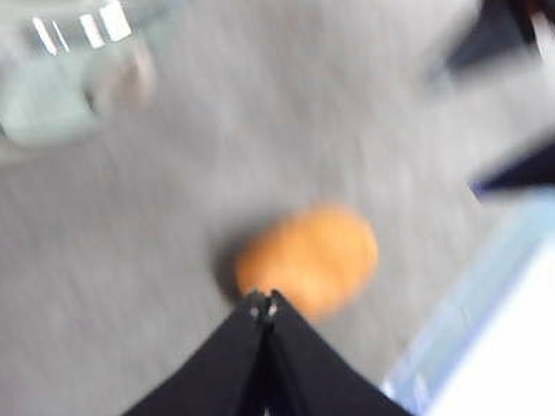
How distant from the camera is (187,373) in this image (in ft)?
0.314

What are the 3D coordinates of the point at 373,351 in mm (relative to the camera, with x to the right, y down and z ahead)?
(58, 87, 399)

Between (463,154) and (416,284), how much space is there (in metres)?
0.162

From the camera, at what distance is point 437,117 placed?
56.8cm

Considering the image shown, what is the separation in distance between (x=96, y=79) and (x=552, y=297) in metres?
0.394

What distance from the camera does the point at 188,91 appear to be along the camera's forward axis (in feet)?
1.411

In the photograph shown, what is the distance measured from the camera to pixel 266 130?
450 millimetres

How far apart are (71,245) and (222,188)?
0.346ft

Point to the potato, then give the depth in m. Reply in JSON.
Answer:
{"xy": [306, 260], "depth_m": 0.367}

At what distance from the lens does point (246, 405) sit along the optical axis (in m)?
0.099

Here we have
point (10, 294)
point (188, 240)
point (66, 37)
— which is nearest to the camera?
point (66, 37)

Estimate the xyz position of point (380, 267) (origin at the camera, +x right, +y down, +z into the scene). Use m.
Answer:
(0.070, 0.040, 0.440)

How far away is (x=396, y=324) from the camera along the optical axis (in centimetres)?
42.1

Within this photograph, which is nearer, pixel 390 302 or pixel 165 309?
pixel 165 309

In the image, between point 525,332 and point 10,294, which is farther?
point 525,332

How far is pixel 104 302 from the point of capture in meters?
0.325

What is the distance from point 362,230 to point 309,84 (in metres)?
0.150

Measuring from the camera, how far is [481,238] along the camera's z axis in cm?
51.2
